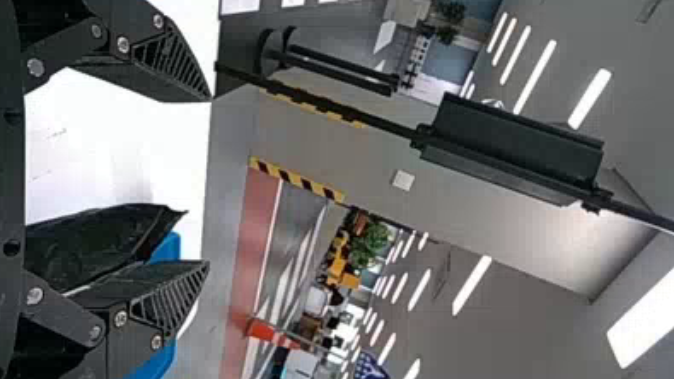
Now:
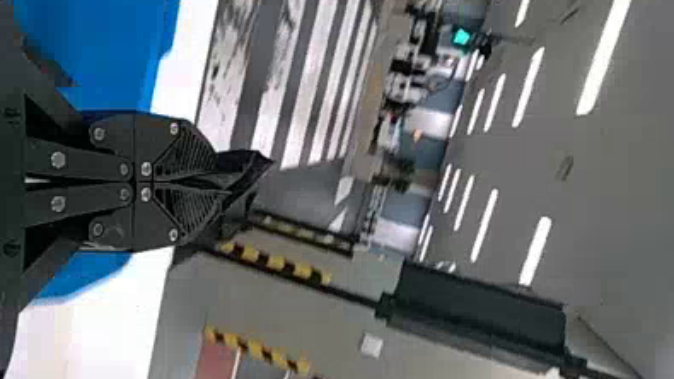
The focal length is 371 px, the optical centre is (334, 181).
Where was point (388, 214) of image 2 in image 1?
[429, 69]
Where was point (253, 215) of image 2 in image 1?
[291, 53]
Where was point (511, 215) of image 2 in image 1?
[566, 68]
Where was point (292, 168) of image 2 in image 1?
[331, 1]
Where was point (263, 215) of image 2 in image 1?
[301, 55]
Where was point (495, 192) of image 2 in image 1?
[553, 44]
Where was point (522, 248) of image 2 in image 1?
[571, 103]
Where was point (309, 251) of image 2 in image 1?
[348, 90]
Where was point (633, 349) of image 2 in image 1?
[663, 197]
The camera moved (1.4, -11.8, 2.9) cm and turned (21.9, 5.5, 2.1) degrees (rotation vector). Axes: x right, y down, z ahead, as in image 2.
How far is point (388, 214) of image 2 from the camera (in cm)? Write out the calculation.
Same point in image 1: (429, 69)
Lens distortion: small
Corrected for the turn = (429, 69) rotated by (-21.9, -5.5, -2.1) degrees = (387, 212)
Disparity in y = 212 - 214 = -2 px, too small to triangulate
Estimated depth ≈ 1350.2 cm
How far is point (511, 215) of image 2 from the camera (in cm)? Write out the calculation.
Same point in image 1: (566, 68)
Lens distortion: small
Corrected for the turn = (566, 68) rotated by (-21.9, -5.5, -2.1) degrees = (509, 208)
Disparity in y = 208 - 215 = -7 px, too small to triangulate
Estimated depth ≈ 509.7 cm
